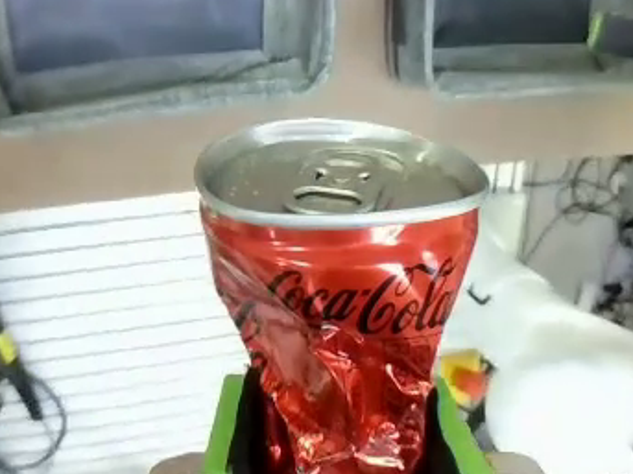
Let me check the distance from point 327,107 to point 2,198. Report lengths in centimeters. 30.5
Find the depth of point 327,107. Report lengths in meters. 0.612
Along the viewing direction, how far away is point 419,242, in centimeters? 11.7
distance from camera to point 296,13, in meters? 0.545
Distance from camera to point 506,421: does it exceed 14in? yes
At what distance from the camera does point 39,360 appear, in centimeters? 78.0
